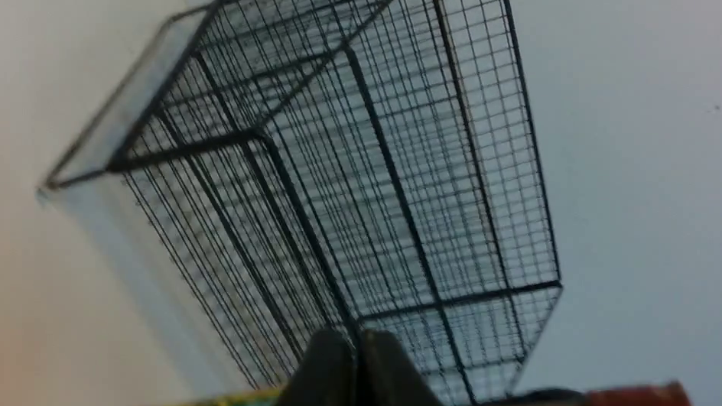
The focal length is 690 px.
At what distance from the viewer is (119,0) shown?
1.646 ft

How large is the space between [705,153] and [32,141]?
56.1cm

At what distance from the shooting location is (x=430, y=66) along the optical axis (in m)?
0.60

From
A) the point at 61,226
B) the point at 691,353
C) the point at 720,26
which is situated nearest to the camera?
the point at 61,226

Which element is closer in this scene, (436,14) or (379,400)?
(379,400)

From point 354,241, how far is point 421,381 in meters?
0.60

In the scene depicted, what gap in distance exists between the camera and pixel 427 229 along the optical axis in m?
0.70

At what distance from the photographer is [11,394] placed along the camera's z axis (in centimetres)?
31.9

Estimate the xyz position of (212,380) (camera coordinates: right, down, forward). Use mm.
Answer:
(-113, 135, 520)

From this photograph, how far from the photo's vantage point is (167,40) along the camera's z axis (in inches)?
22.24

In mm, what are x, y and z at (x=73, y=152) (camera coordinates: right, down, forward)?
(-170, -30, 406)

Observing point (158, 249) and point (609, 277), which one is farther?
point (609, 277)

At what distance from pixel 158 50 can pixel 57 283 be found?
0.787 feet

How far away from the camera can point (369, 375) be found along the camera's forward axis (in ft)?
0.32

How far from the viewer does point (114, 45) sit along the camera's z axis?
1.576 ft

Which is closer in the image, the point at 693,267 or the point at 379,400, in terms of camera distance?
the point at 379,400

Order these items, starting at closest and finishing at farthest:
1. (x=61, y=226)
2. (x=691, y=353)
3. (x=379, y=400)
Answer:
(x=379, y=400), (x=61, y=226), (x=691, y=353)

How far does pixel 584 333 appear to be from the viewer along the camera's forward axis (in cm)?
79.3

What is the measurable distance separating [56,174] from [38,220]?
33 millimetres

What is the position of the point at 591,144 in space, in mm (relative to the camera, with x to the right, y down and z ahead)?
(212, -54, 644)

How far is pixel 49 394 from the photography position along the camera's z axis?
13.51 inches

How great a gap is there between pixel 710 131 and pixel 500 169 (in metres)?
0.18

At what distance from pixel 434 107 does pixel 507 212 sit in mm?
135
